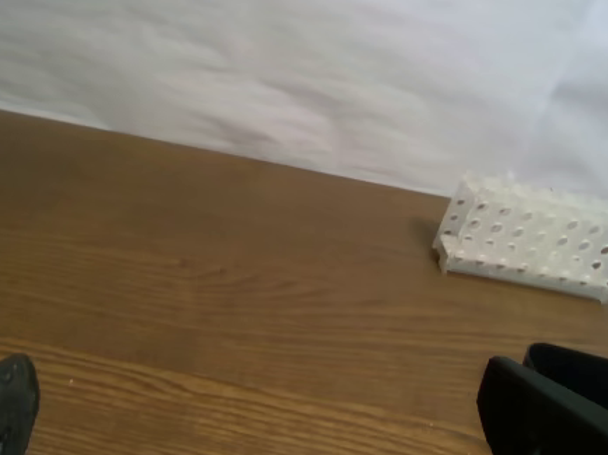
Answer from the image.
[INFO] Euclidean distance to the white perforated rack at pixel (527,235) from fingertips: 0.45 m
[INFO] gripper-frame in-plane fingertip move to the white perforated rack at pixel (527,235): right by 0.25 m, then down by 0.15 m
